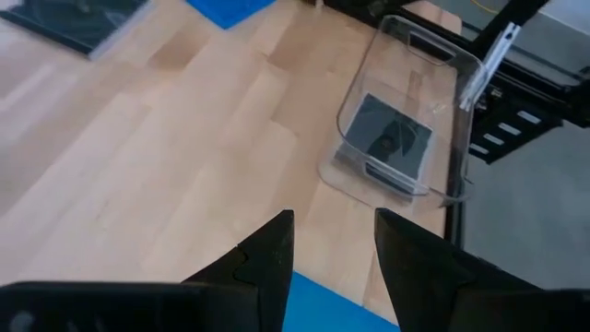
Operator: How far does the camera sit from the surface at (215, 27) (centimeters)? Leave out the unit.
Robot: 47.7
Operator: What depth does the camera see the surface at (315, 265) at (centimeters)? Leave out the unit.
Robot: 35.1
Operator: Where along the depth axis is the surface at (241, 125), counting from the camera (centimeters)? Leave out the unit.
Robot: 40.7
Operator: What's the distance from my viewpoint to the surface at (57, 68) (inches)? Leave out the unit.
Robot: 14.8
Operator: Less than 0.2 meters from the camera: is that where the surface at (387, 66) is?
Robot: No.
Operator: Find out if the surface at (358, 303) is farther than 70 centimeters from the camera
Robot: No.
